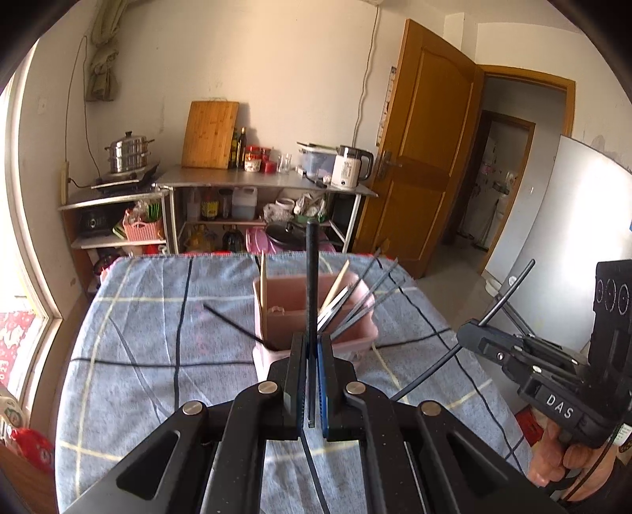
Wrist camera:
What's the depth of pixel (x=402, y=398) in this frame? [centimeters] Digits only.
33.4
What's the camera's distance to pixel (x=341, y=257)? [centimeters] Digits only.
65.4
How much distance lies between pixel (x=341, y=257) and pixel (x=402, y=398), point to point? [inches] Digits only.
16.1
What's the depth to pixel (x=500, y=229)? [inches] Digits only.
86.1
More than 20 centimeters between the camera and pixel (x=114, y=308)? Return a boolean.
True
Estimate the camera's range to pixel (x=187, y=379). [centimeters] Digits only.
29.6
